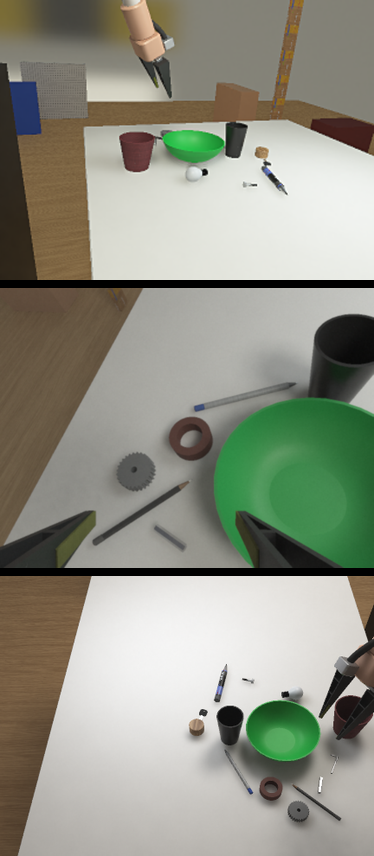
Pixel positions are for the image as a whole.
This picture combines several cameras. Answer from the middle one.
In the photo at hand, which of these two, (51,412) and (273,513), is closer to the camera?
(273,513)

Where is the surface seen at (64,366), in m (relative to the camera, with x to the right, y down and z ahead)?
(-0.808, -0.403, 1.733)

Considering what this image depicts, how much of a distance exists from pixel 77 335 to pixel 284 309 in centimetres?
179.4

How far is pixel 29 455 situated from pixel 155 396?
136.9 centimetres

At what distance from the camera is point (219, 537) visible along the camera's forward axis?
27.7cm

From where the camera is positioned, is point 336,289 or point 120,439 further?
point 336,289

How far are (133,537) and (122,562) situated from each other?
0.03 meters

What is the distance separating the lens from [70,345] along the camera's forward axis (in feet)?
5.98

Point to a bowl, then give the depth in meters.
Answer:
(303,477), 0.282 meters

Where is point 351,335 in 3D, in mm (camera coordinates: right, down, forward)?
(168, -94, 268)

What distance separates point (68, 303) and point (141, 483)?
2.17 metres

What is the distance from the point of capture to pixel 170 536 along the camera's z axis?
11.06 inches

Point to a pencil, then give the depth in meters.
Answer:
(139, 513), 0.301 meters

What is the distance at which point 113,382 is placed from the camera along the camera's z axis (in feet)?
1.36

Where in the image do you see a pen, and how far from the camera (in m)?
(244,396), 0.340 m

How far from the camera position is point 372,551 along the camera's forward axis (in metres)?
0.23

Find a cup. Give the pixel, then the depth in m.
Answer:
(345,348), 0.281 m

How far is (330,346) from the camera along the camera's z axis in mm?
282

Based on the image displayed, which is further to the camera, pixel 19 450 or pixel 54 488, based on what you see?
pixel 19 450

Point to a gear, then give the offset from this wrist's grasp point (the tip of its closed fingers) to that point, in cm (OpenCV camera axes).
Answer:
(136, 472), offset (-5.1, 1.1, 19.3)

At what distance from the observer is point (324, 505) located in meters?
0.27

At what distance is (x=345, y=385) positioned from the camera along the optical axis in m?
0.25
